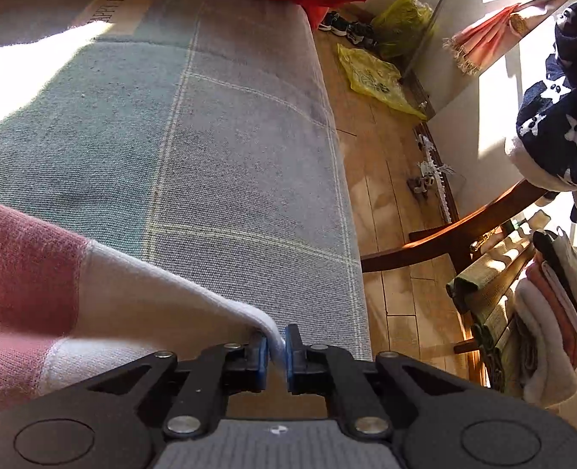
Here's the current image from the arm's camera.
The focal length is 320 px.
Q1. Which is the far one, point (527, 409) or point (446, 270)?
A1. point (446, 270)

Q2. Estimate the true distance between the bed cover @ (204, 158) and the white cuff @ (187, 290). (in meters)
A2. 0.118

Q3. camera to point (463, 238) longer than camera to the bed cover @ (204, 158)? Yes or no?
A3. yes

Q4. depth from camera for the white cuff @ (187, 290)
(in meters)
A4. 0.122

